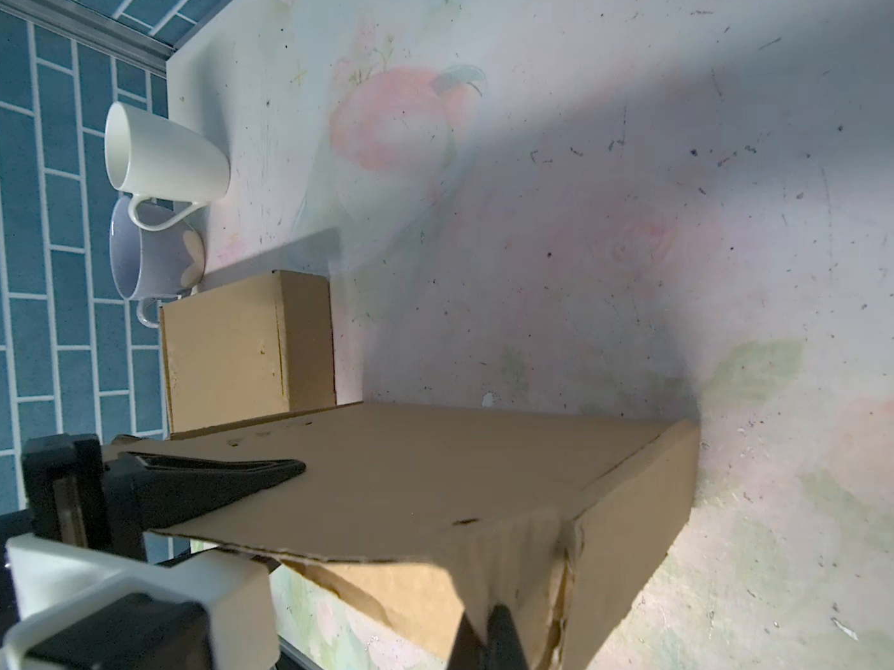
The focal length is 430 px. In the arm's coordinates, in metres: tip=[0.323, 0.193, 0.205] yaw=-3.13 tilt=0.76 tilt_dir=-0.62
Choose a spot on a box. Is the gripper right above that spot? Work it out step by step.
Box: pixel (243, 334)
Where the gripper would land: (522, 592)
Error right in the image ≈ -0.391 m
Error up in the image ≈ 0.080 m
Image right, in the arm's axes = (cos(yaw), sin(yaw)) = (cos(-3.13), sin(-3.13)) = (-1.000, -0.012)
Image up, in the arm's axes = (-sin(yaw), cos(yaw)) = (0.012, -1.000)
Move = error right · image right + error up · image up = -0.391 · (-1.000, -0.012) + 0.080 · (0.012, -1.000) = (0.392, -0.075) m
Goal = tip + move = (0.323, 0.193) + (0.392, -0.075) = (0.715, 0.118) m
Length of the move = √(0.392² + (-0.075)²) = 0.399 m
Lined up (within 0.02 m)? 0.399 ≥ 0.02, so no
